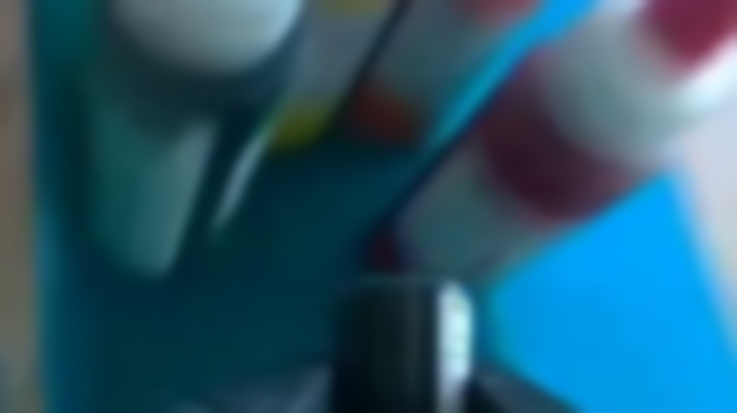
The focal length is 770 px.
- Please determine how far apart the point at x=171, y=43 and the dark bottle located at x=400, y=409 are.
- Approximately 6.1cm.
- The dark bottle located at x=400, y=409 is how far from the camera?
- Approximately 9.6cm.
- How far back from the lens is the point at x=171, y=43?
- Approximately 11.2cm.
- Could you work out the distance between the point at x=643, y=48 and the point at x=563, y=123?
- Approximately 1.8cm.
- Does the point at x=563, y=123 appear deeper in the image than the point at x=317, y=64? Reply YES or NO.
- NO.
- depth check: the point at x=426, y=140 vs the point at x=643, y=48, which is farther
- The point at x=426, y=140.
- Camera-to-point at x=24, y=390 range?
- Approximately 15.9cm.
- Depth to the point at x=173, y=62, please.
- Approximately 11.4cm.
